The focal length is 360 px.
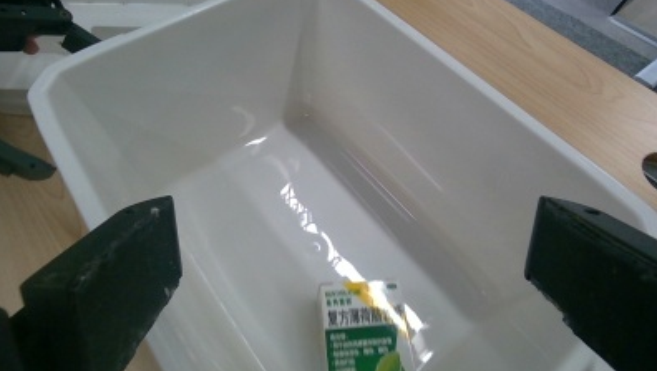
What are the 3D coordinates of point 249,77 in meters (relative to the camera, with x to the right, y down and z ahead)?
(-0.058, -0.080, 0.263)

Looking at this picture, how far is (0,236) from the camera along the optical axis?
260mm

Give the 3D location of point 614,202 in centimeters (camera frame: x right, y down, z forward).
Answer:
(13.0, 0.8, 16.5)

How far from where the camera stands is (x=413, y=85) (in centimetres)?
23.4

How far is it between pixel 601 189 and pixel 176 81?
240 millimetres

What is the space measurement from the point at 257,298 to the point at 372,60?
7.18 inches

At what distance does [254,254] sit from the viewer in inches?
10.35

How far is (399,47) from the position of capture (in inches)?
8.94

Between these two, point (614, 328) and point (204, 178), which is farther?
point (204, 178)

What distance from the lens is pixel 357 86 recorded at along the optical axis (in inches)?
10.72

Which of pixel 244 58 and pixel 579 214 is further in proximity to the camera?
pixel 244 58

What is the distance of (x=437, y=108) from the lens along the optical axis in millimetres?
228

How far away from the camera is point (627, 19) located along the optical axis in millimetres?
1409

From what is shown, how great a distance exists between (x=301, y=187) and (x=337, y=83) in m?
0.088

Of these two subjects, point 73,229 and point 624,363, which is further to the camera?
point 73,229

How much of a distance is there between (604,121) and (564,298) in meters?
0.352

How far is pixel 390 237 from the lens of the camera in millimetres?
274
